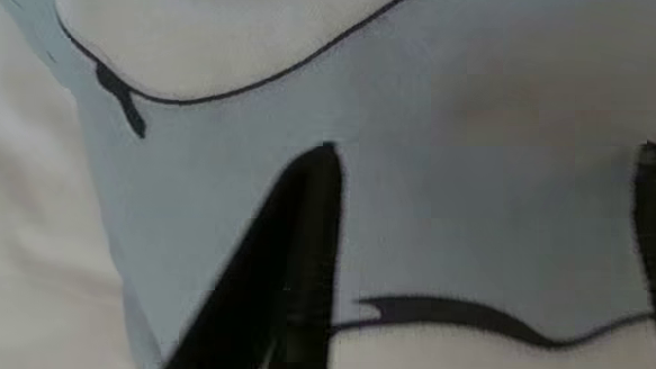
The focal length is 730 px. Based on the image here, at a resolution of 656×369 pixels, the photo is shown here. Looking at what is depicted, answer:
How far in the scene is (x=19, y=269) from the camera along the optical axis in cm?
31.2

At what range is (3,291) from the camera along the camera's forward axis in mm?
313

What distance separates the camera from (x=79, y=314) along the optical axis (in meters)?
0.309

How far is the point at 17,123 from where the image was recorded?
31.3 centimetres

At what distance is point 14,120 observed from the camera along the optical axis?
1.027ft

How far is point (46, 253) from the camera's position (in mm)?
311

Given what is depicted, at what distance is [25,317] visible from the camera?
0.312 metres
